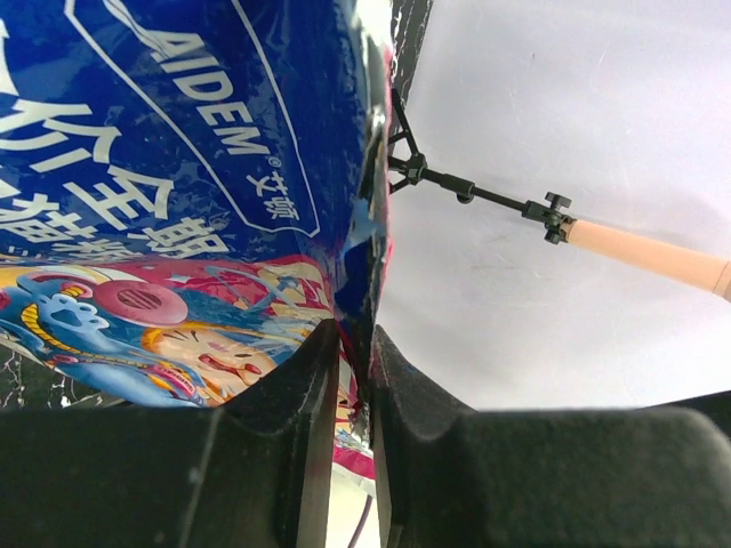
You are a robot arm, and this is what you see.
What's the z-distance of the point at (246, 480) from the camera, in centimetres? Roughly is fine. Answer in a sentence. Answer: From the viewpoint of this photo, the point at (246, 480) is 4 cm away.
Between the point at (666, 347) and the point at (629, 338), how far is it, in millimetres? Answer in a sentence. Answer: The point at (666, 347) lies at a distance from the point at (629, 338) of about 41 mm.
